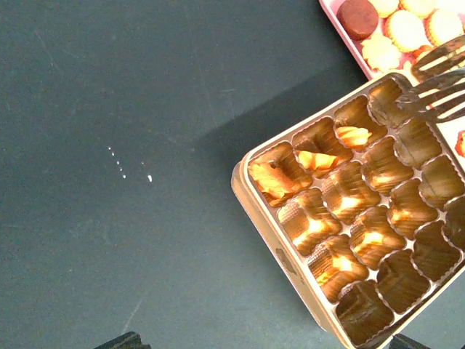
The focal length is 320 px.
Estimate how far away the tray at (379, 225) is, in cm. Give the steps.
True span ≈ 17.9 cm
Edges: (308, 118), (428, 303)
Span in the image = √((428 − 308)² + (303 − 118)²) = 221 px
Distance from the camera = focal length × true span ÷ span in the image = 320 × 17.9 ÷ 221 = 25.9 cm
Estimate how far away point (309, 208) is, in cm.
27.9
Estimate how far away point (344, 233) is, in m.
0.246
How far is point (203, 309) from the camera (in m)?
0.264
